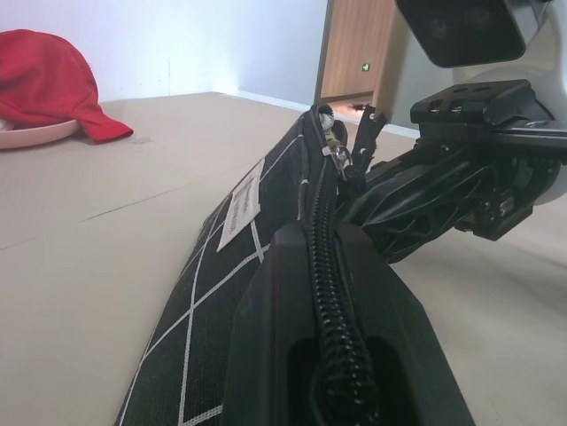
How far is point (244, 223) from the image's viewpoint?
143 millimetres

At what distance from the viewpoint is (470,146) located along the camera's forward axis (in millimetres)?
136

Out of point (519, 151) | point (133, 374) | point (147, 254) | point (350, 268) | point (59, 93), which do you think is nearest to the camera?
point (350, 268)

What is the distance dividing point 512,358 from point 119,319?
208mm

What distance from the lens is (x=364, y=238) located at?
0.079 metres

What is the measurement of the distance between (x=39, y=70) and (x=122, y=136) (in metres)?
0.114

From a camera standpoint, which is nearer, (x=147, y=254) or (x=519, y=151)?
(x=519, y=151)

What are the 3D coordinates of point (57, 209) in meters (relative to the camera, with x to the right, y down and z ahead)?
(-0.189, -0.002, 0.286)

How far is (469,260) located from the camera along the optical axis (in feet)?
0.866

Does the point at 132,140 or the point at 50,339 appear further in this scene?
the point at 132,140

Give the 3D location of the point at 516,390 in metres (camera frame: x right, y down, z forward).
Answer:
(0.110, 0.085, 0.164)

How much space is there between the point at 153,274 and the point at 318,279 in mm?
181

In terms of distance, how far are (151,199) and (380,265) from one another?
0.285 metres

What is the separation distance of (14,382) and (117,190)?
8.15 inches

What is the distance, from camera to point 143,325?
0.183 m

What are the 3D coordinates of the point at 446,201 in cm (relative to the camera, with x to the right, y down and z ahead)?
(6.2, -0.4, 13.5)

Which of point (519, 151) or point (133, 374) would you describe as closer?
point (519, 151)

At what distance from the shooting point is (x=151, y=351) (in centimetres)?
14.0

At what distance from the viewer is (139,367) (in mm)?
144

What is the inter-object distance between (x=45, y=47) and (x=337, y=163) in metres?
0.480

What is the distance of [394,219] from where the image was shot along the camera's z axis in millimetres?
125

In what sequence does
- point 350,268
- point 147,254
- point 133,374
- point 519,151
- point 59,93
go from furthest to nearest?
point 59,93 → point 147,254 → point 133,374 → point 519,151 → point 350,268

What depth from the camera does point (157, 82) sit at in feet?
2.556
